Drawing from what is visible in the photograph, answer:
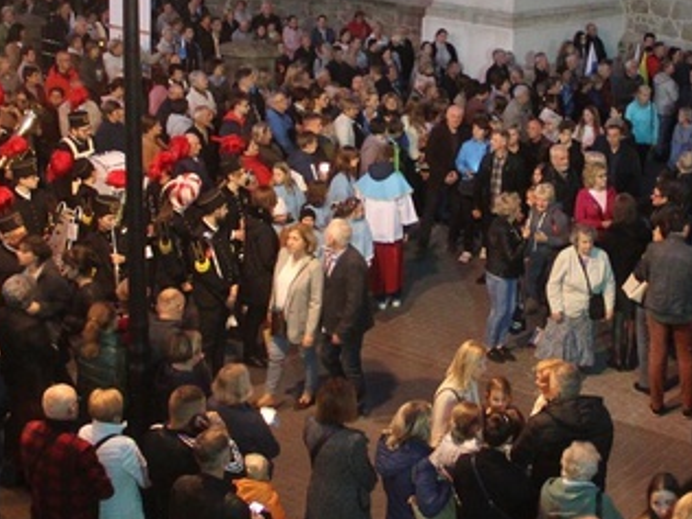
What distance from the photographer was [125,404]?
8.68 meters

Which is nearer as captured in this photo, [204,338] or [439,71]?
[204,338]

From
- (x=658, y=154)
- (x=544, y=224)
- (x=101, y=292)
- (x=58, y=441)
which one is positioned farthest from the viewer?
(x=658, y=154)

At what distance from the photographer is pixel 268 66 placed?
18.3m

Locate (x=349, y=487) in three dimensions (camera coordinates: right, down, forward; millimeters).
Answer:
(22, 1127, 7354)

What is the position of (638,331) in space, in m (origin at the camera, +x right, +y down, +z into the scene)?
(2.28, 0.57, 11.31)

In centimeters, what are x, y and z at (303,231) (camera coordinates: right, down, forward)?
(-29, -20, 1010)

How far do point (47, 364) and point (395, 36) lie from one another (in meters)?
14.4

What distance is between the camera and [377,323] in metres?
12.7

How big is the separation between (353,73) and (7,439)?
9564 mm

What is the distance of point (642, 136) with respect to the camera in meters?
16.0

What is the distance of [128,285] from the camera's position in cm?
891

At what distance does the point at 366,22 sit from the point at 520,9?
3.06 m

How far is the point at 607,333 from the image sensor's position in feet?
40.9

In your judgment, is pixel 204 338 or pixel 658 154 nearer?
pixel 204 338

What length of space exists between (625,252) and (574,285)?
151 centimetres

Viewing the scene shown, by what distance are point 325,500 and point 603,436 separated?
1521 mm

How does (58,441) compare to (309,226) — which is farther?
(309,226)

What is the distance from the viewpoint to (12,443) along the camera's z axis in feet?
31.2

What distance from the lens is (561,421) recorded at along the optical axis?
24.9 feet

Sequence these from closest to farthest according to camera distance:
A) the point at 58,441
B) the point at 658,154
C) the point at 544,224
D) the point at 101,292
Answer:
the point at 58,441 < the point at 101,292 < the point at 544,224 < the point at 658,154

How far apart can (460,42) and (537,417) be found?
1261 centimetres

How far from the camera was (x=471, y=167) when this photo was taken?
13470mm
